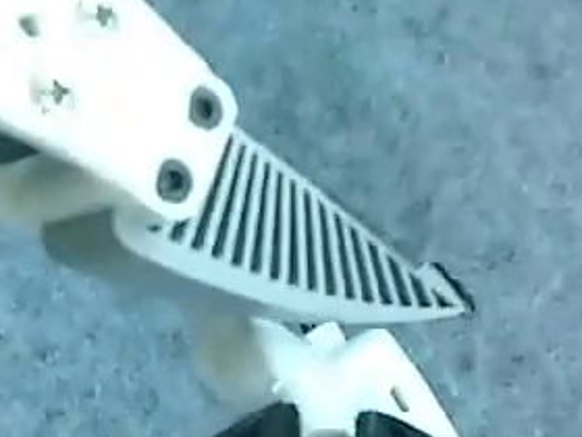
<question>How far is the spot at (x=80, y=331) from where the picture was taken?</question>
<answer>Roughly 243 mm.</answer>
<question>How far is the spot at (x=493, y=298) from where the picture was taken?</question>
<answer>Roughly 246 mm.</answer>
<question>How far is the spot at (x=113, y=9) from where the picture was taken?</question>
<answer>Roughly 116 mm.</answer>
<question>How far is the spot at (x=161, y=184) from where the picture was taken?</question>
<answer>Roughly 124 mm.</answer>
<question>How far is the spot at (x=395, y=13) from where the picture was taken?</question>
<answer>Roughly 257 mm.</answer>
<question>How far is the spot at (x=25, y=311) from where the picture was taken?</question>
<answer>Roughly 244 mm.</answer>
